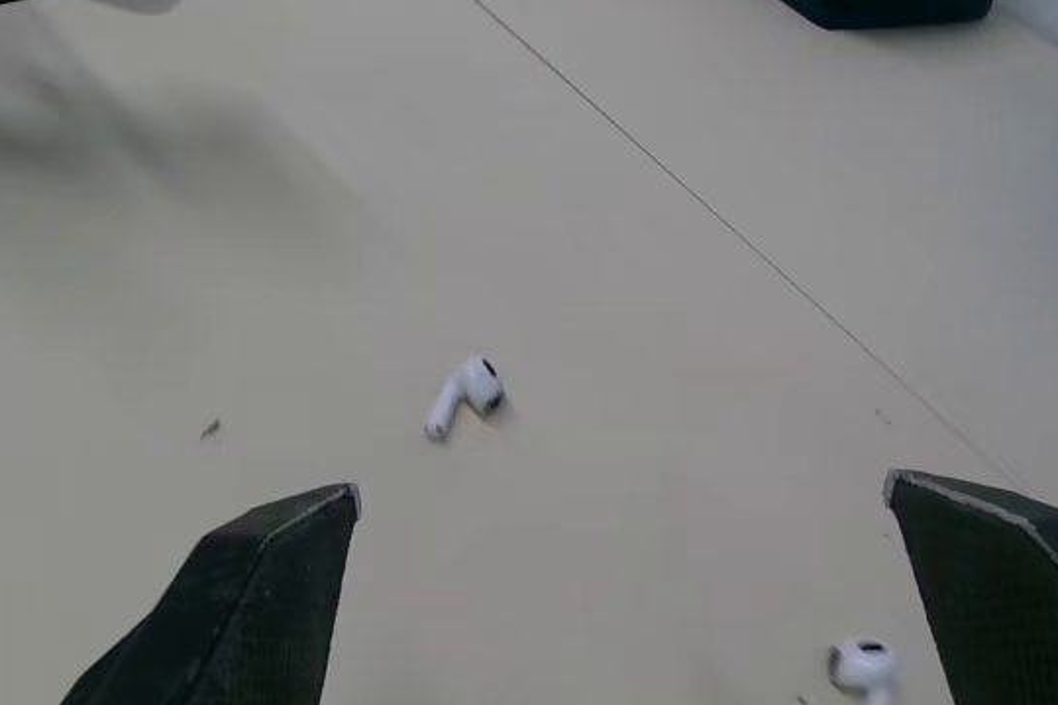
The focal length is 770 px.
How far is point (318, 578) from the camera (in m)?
0.087
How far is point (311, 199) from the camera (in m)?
0.285
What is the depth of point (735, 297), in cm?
30.5
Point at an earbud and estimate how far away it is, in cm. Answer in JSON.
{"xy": [476, 383], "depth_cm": 23.4}
